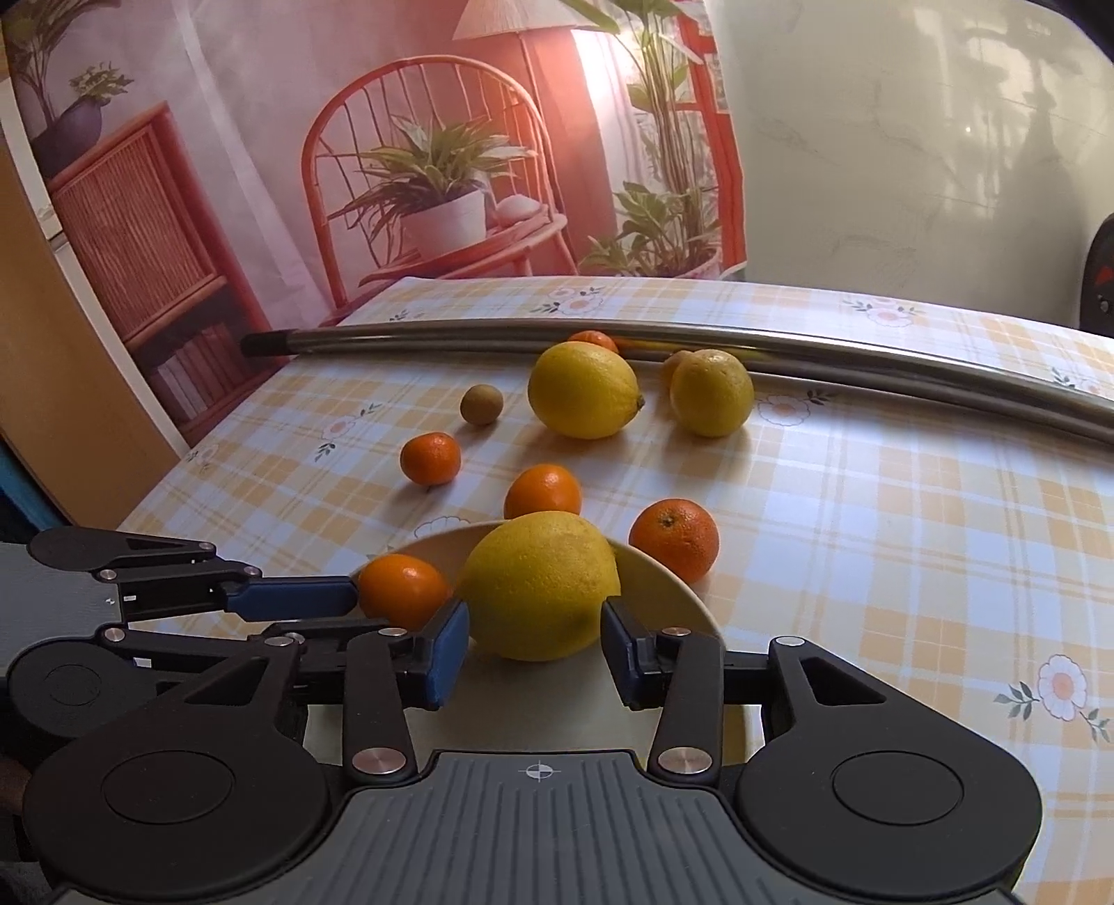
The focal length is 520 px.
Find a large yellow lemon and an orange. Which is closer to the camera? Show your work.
Large yellow lemon: pixel (535, 583), depth ≈ 16.7 cm
Orange: pixel (675, 532), depth ≈ 19.9 cm
Comparison: 16.7 < 19.9
Closer to the camera: large yellow lemon
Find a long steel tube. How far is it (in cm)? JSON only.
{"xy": [918, 375], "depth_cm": 23.6}
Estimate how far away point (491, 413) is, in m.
0.33
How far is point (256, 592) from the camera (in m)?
0.18
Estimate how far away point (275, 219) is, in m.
0.60
